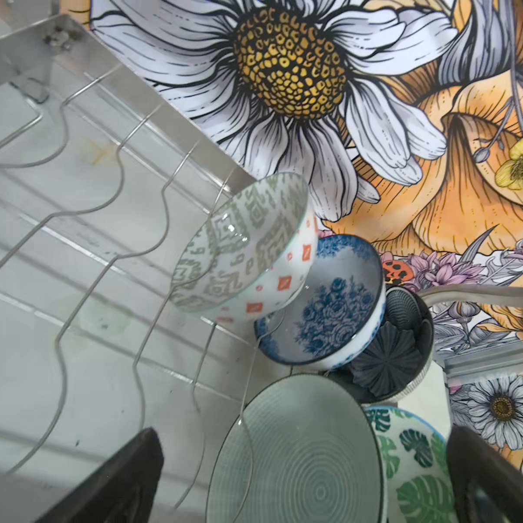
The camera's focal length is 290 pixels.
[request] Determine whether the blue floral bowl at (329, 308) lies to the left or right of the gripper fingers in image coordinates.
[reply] right
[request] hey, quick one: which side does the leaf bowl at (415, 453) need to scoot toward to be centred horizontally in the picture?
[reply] left
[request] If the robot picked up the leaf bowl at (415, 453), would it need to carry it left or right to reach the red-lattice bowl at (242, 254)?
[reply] left
